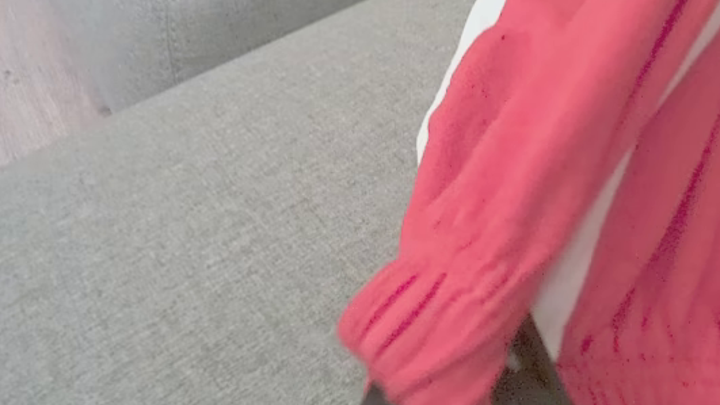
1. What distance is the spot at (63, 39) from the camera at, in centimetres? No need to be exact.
107 centimetres or so.
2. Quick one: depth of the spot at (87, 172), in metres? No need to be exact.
0.27 metres, roughly.
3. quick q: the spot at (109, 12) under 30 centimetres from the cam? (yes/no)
No
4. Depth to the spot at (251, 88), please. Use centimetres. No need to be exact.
Somewhere near 30 centimetres.
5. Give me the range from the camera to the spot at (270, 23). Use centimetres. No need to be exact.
That's 45 centimetres.
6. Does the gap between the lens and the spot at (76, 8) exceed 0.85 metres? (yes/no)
No
